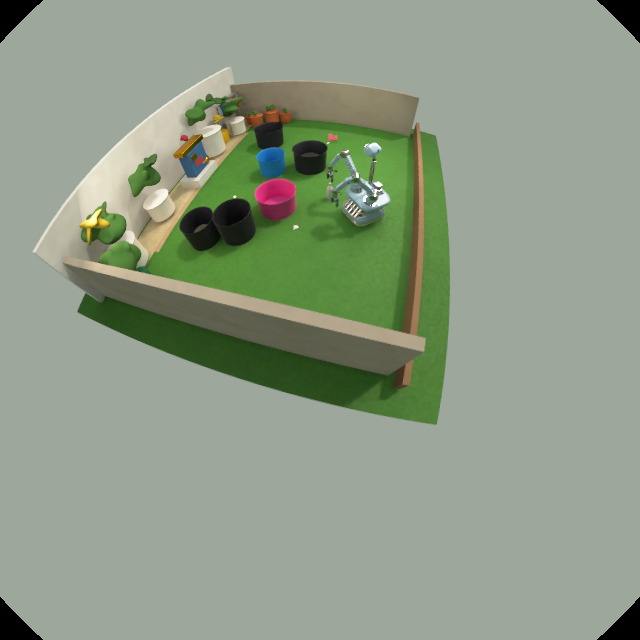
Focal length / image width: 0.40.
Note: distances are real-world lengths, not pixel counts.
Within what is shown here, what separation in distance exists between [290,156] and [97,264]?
3.580 m

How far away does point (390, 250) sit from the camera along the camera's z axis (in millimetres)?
3120

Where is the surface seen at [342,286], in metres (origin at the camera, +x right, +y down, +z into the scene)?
(0.260, -0.387, 2.925)

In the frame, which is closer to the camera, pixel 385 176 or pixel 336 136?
pixel 385 176

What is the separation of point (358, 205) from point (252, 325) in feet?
6.603

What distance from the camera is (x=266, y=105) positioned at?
168.14 inches

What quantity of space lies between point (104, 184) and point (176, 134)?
1754mm

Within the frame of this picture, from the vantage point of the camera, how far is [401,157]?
3.958 metres

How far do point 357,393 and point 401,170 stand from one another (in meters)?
3.760

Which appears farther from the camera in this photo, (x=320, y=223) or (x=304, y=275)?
(x=320, y=223)

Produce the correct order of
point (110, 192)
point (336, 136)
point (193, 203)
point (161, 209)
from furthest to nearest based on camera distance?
point (336, 136) > point (193, 203) > point (161, 209) > point (110, 192)

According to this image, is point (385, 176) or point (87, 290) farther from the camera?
point (385, 176)

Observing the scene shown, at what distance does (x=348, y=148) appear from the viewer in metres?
4.025

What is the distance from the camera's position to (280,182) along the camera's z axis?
3.245 meters

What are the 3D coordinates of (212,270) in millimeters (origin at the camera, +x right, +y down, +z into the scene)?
(-1376, -633, 3025)

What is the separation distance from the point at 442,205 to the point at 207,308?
12.144 ft

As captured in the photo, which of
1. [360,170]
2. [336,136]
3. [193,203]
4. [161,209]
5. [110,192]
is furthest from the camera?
[336,136]

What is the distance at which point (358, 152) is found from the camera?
13.039 feet

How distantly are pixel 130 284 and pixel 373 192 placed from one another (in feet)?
9.194

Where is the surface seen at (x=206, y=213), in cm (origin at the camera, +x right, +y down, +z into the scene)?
(-155.9, -146.3, 305.7)

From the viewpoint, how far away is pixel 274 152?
3594 mm

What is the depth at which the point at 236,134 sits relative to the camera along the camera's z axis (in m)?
4.256

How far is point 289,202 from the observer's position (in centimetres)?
309.9
